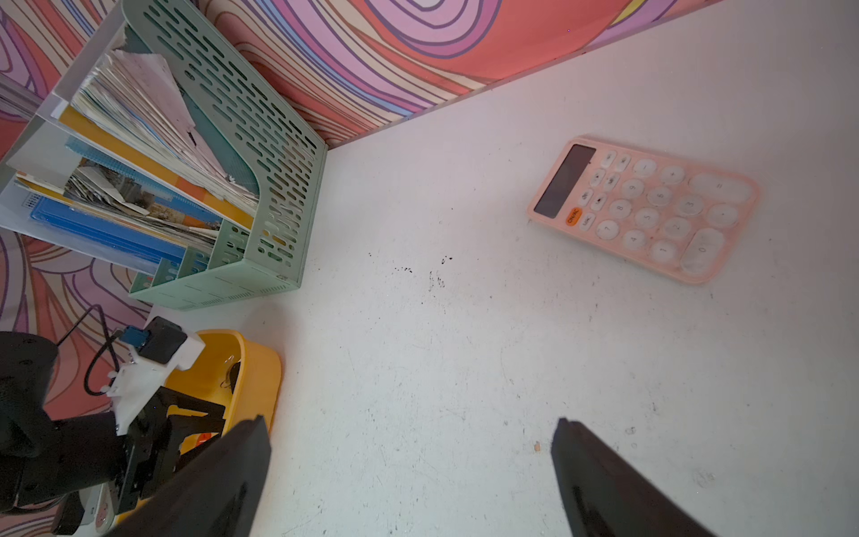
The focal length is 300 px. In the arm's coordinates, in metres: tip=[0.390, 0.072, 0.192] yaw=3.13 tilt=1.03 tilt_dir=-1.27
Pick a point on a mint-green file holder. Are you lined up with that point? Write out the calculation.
Mint-green file holder: pixel (265, 184)
Going straight down, the gripper lands at: (521, 441)
Offset right in the picture ≈ -0.282 m
Offset up in the picture ≈ 0.290 m
Picture right, in the arm's axes = (cos(yaw), sin(yaw)) = (cos(3.13), sin(3.13)) = (-1.000, 0.012)
Picture up, in the arm's axes = (-sin(yaw), cos(yaw)) = (-0.012, -1.000)
Move = offset right × picture right + offset up × picture up = -0.282 × (-1.000, 0.012) + 0.290 × (-0.012, -1.000) = (0.279, -0.293) m
Target = tip + move = (0.390, 0.072) + (0.279, -0.293) = (0.669, -0.221) m
Distance to move = √(0.279² + (-0.293)²) = 0.405 m
Lined up (within 0.02 m)? 0.405 ≥ 0.02, so no
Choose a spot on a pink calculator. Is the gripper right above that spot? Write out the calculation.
Pink calculator: pixel (645, 209)
Going straight down, the gripper lands at: (521, 441)
Offset right in the picture ≈ 0.125 m
Offset up in the picture ≈ 0.153 m
Picture right, in the arm's axes = (cos(yaw), sin(yaw)) = (cos(3.13), sin(3.13)) = (-1.000, 0.012)
Picture up, in the arm's axes = (-sin(yaw), cos(yaw)) = (-0.012, -1.000)
Move = offset right × picture right + offset up × picture up = 0.125 × (-1.000, 0.012) + 0.153 × (-0.012, -1.000) = (-0.127, -0.151) m
Target = tip + move = (0.390, 0.072) + (-0.127, -0.151) = (0.263, -0.079) m
Distance to move = √((-0.127)² + (-0.151)²) = 0.197 m
Lined up (within 0.02 m)? 0.197 ≥ 0.02, so no
